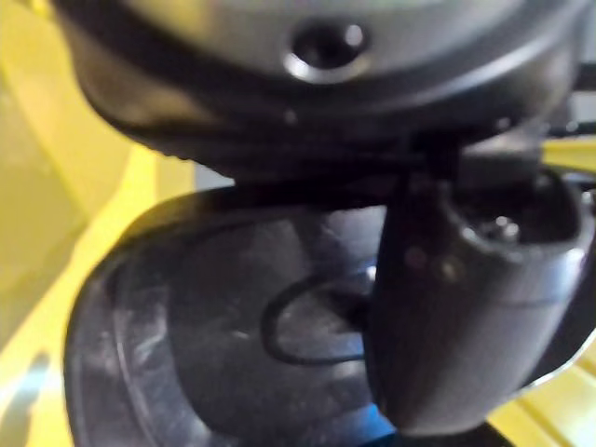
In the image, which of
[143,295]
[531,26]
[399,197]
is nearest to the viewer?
[531,26]

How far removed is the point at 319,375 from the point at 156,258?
7.7 centimetres

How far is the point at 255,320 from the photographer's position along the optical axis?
107mm

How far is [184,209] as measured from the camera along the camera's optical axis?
0.070 metres

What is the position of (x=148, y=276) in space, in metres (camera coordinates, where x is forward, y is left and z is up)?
(0.084, 0.049, -0.011)

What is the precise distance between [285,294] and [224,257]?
28 millimetres

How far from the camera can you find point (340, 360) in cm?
11.5

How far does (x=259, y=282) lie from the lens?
0.102 m

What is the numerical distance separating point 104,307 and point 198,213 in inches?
1.58

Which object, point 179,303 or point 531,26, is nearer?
point 531,26

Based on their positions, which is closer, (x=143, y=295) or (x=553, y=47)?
(x=553, y=47)

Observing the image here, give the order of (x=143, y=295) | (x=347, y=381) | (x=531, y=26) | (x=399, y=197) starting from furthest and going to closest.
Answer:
(x=347, y=381), (x=143, y=295), (x=399, y=197), (x=531, y=26)

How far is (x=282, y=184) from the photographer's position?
70mm

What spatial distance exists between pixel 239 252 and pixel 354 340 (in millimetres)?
61

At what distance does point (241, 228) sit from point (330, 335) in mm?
59

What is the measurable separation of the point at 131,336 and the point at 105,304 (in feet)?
0.059

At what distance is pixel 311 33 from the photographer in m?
0.040

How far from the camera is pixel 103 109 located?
53 mm

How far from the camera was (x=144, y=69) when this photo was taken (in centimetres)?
4.4

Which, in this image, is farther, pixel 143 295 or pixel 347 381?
pixel 347 381

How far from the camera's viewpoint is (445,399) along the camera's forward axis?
6.5 centimetres

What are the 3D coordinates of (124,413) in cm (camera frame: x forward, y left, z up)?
(8.8, 5.9, -5.6)

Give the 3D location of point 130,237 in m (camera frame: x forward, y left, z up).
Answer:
(0.068, 0.044, 0.000)
